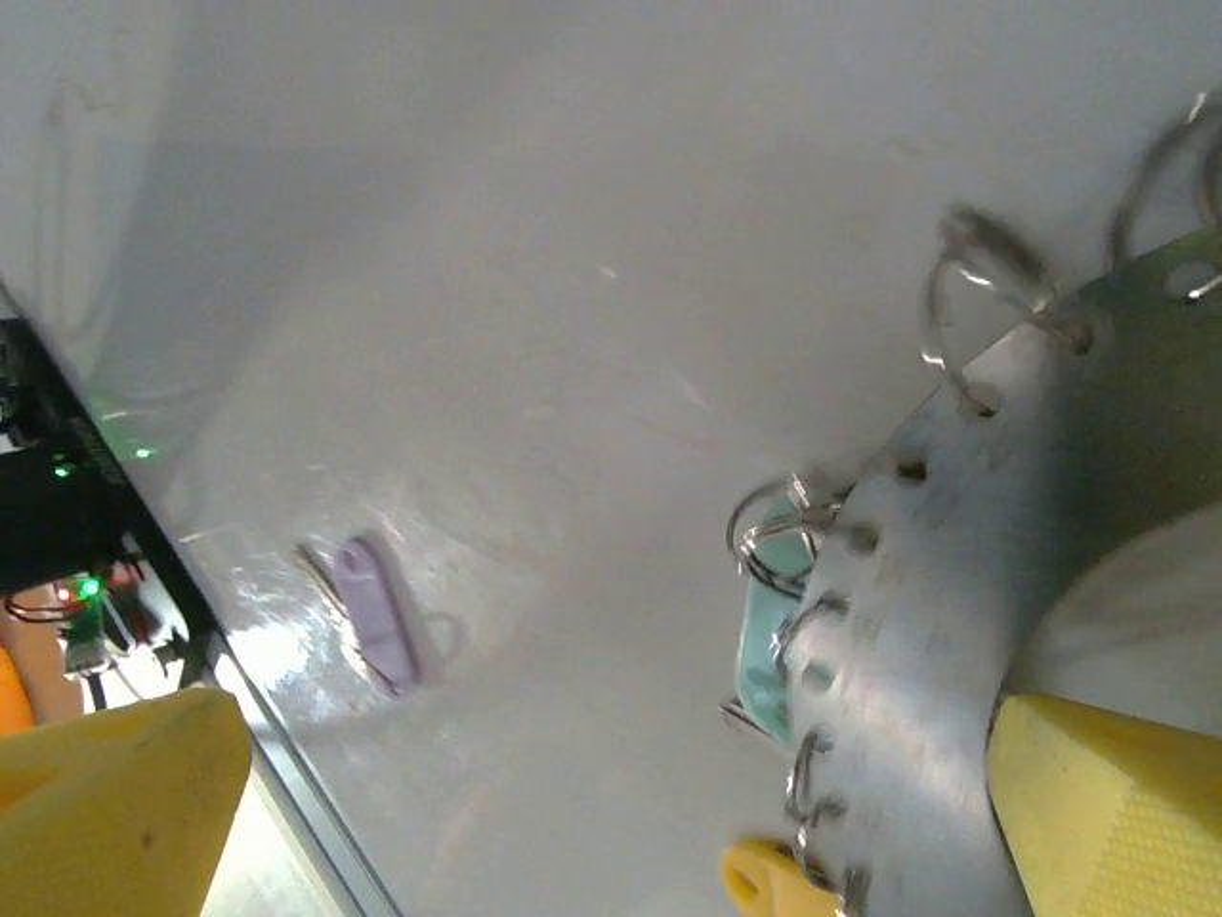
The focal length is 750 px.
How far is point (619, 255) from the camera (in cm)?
13.6
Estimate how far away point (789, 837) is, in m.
0.145
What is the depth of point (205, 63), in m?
0.205
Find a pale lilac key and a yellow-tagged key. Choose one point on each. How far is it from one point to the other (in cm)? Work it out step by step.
Pale lilac key: pixel (363, 587), depth ≈ 21.9 cm
Yellow-tagged key: pixel (766, 883), depth ≈ 14.7 cm
Gap across the image ≈ 11.2 cm
Depth gap = 21.9 - 14.7 = 7.2 cm
Distance = √(gap across the image² + depth gap²) = √(11.2² + 7.2²) = 13.3 cm
